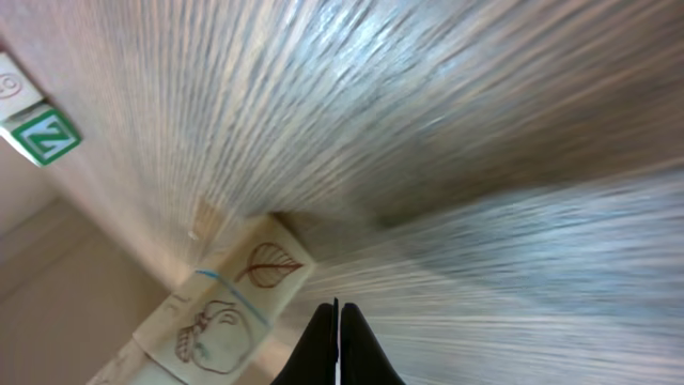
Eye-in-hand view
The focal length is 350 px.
### Please compare pixel (335, 290) and pixel (137, 64) and say which is nearer to the camera. Reply in plain English.
Pixel (137, 64) is closer to the camera.

### From the camera's viewpoint, is pixel (384, 257) closer in than pixel (212, 200)?
Yes.

### Seen from the camera, which is farther off, pixel (336, 312) or pixel (212, 280)? Reply in plain English.
Pixel (212, 280), I'd say.

### camera to pixel (128, 67) distance pls
Give it in cm. No need to be exact. Reply in plain English.
Maybe 12 cm.

### Please determine how far apart pixel (384, 257) and pixel (335, 290) are. Give it in cm. No need to be exact. Reply in plain English.
They're about 5 cm apart.

